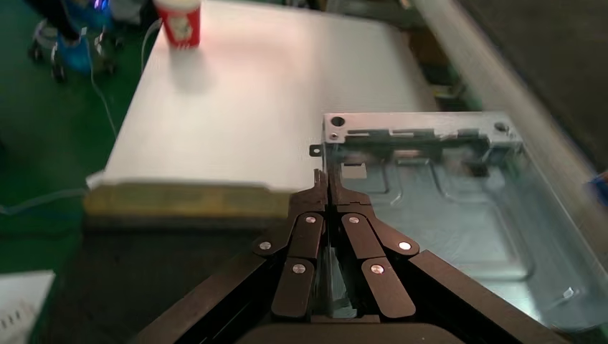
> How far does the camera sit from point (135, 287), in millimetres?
294 millimetres
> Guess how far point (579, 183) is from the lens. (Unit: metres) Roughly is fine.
0.24 metres
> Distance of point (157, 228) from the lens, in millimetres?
328 millimetres
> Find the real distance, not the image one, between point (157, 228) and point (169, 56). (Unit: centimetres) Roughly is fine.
40 centimetres
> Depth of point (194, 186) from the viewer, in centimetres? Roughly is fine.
37 centimetres
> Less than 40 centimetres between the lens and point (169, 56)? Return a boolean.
false
